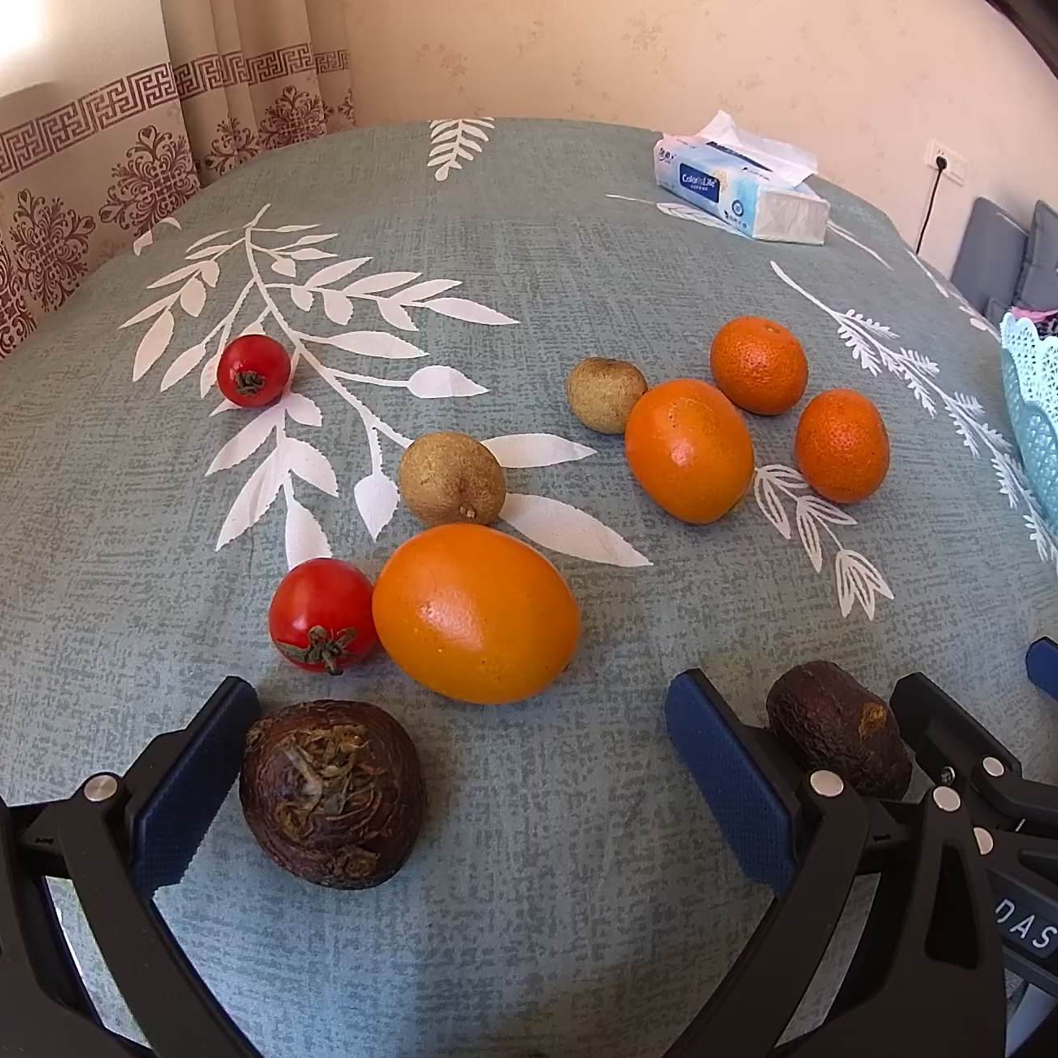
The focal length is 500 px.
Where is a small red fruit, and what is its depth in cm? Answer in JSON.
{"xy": [320, 611], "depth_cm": 10.3}
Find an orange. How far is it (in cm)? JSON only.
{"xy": [474, 611], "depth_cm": 9.3}
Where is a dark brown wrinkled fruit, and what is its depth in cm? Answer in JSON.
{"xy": [334, 791], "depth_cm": 7.9}
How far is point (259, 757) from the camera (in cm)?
8.4
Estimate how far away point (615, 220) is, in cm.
26.0
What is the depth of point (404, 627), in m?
0.10
